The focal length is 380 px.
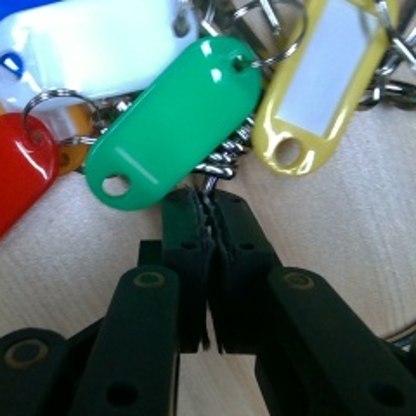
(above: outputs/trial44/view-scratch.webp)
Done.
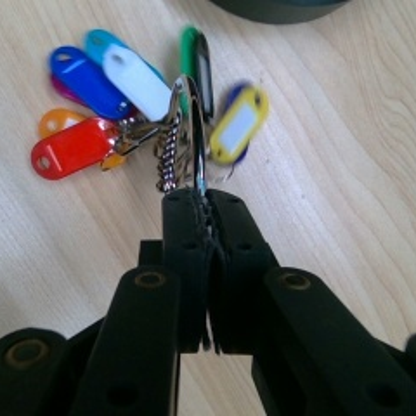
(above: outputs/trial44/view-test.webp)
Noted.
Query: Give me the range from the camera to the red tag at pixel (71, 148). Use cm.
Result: 19.2cm.
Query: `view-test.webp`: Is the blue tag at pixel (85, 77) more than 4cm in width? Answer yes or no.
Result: No.
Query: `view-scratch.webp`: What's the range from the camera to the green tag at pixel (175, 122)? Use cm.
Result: 9.0cm.
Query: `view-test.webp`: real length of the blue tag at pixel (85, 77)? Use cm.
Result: 4.8cm.
